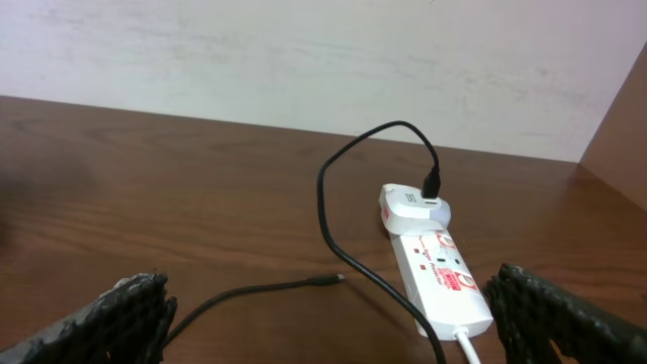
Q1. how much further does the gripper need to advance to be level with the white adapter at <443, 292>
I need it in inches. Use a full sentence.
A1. Only counting the approach direction, the white adapter at <443, 292> is forward of the fingertip plane by 5.9 in.

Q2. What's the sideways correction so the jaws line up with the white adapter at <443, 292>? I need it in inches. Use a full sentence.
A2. In the left-right direction, the white adapter at <443, 292> is displaced from the claw by 4.2 in to the right.

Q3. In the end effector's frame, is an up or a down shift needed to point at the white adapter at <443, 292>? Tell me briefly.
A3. Move the gripper down.

